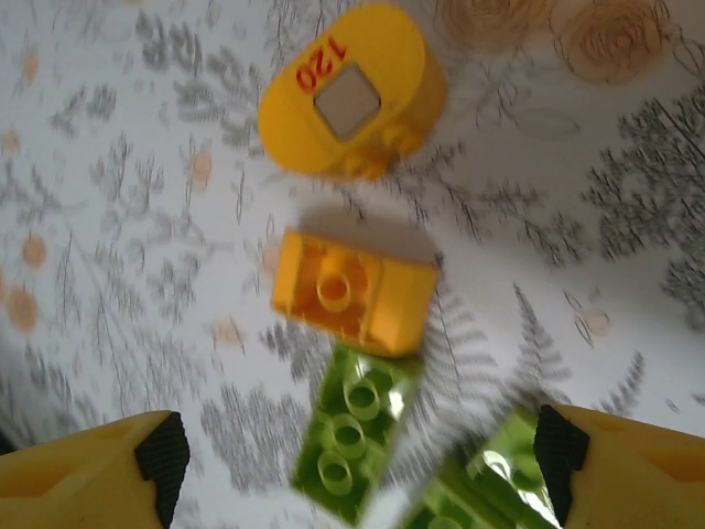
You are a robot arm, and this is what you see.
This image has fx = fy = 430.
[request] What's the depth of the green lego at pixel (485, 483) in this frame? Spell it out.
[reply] Fifteen centimetres.
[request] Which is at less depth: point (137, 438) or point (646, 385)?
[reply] Point (137, 438).
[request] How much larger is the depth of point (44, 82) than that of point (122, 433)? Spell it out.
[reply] Sixteen centimetres.
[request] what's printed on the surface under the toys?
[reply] It has a botanical print of grey leafy sprigs and ferns with peach-orange flowers.
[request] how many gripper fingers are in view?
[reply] Two gripper fingers are visible.
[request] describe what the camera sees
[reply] Yellow and green toy building bricks are scattered on a white surface with a plant print, with two yellow gripper fingers at the bottom corners.
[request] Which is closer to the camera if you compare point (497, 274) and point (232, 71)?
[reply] Point (497, 274).
